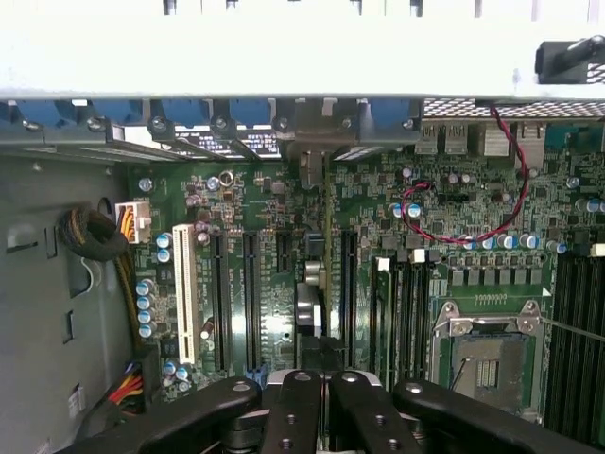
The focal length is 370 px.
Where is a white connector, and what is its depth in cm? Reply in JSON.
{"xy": [185, 276], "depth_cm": 22.4}
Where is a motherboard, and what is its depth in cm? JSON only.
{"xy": [257, 260], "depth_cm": 23.5}
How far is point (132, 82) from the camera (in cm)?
7.8
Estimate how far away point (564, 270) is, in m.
0.24
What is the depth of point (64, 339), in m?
0.18
